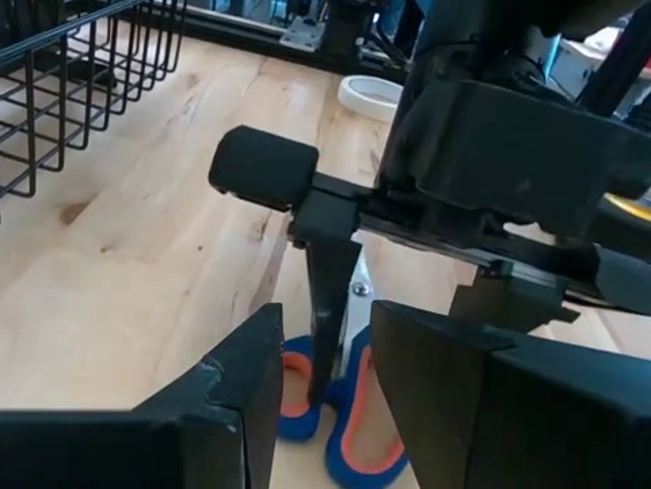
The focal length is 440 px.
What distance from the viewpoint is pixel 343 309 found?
0.628 ft

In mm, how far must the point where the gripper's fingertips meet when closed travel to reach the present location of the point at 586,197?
90

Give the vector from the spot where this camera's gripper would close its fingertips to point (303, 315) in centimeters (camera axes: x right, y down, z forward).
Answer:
(-1.4, 1.9, 13.3)

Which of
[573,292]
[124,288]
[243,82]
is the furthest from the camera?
[243,82]

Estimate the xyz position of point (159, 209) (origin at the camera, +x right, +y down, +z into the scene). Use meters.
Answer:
(-0.111, -0.023, 0.283)

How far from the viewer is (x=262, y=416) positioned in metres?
0.074

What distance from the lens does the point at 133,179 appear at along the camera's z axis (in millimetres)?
302

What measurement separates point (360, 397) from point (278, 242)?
4.87 inches

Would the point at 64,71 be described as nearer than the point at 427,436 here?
No

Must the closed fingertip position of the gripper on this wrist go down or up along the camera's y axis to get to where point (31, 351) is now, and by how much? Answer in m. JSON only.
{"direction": "down", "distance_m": 0.026}

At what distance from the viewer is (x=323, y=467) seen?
0.576 ft

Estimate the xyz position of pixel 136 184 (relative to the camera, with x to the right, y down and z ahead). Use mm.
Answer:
(-133, -42, 299)

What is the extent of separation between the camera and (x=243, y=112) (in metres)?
0.438

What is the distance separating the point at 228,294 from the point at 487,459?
0.195 meters

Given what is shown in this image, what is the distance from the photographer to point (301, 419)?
185 millimetres

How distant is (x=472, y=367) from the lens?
0.210 feet

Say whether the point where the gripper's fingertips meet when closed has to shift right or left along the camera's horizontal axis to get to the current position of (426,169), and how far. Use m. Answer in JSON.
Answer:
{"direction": "right", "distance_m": 0.031}

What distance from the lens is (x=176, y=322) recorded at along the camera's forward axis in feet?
0.694

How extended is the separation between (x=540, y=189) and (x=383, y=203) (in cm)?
6.7

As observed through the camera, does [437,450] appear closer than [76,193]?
Yes

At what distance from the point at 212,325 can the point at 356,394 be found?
0.255 ft

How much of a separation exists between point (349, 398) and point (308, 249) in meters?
0.069

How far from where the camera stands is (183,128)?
0.382 m

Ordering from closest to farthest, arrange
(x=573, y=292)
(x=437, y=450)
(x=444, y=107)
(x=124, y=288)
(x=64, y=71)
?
(x=437, y=450) < (x=444, y=107) < (x=573, y=292) < (x=124, y=288) < (x=64, y=71)

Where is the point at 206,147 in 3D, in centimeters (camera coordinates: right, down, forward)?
(-10.1, -8.2, 36.5)

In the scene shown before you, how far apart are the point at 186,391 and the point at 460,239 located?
0.489ft

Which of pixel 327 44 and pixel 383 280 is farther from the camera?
pixel 327 44
